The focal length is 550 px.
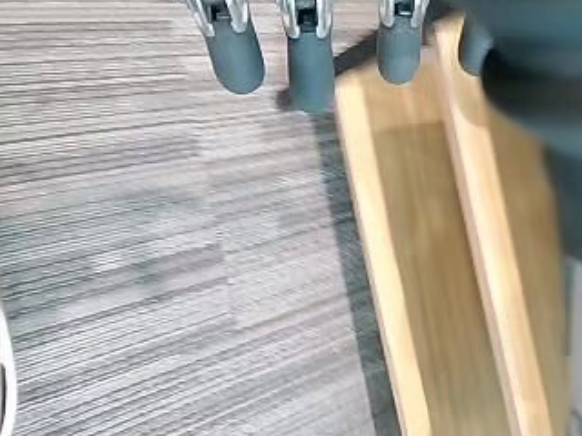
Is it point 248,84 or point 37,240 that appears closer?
point 248,84

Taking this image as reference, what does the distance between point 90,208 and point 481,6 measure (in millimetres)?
543

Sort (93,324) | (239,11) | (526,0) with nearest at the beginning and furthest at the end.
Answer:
(526,0)
(239,11)
(93,324)

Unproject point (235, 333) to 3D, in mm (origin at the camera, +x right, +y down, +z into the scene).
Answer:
(-58, 122, 612)

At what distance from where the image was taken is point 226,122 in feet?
2.004

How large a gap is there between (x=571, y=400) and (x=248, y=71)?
12.2cm

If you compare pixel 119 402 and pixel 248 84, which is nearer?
pixel 248 84

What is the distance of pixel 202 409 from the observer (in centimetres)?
59.6

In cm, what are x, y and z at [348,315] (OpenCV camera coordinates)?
(7.1, 11.6, 67.3)

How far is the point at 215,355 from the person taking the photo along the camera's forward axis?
1.976 feet

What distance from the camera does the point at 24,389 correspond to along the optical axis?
0.530 m

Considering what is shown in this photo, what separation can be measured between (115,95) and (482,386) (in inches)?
19.84

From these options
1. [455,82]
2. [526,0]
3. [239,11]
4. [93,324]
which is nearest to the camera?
[526,0]

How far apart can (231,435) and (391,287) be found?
0.228 metres

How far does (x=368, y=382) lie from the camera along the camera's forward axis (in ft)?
2.237

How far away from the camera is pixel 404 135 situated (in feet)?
1.927

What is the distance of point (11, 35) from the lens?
0.525m

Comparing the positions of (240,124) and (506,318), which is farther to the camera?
(240,124)

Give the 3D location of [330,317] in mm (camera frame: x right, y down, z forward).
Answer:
(48, 116, 661)

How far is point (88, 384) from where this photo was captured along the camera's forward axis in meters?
0.552

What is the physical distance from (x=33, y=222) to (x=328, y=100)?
43.9 cm

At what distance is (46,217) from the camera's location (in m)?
0.537

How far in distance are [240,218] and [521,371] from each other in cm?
32.6
